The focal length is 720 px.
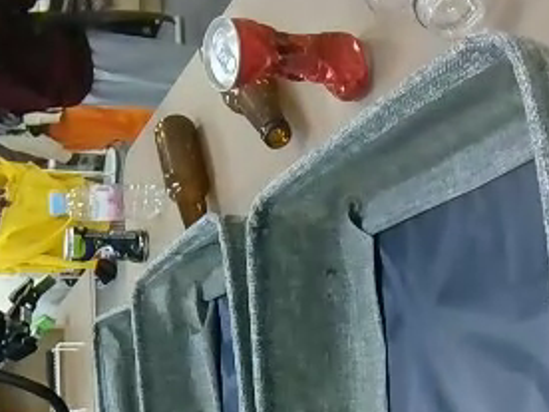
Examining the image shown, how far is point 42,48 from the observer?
2073mm

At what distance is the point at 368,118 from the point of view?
37.3 centimetres

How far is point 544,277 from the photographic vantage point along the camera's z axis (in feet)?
1.170

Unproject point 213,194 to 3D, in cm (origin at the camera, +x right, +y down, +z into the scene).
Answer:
(-7.2, -1.5, 86.9)

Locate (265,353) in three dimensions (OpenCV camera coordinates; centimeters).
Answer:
(-0.5, 10.2, 49.4)

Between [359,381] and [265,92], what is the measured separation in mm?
289

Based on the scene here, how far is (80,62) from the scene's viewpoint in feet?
7.069

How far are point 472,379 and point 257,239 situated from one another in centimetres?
18.2

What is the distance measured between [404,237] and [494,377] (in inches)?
4.81

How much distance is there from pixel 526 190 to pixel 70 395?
2.432m

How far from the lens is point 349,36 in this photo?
0.546 metres

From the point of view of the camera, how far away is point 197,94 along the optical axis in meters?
0.939

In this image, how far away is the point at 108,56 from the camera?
237.5 centimetres

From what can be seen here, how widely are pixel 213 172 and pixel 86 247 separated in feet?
1.187

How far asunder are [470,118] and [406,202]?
110mm

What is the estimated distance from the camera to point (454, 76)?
32.2 cm

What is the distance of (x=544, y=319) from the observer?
354 millimetres

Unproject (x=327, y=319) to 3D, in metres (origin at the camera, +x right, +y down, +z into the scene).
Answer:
(0.039, 0.081, 0.520)
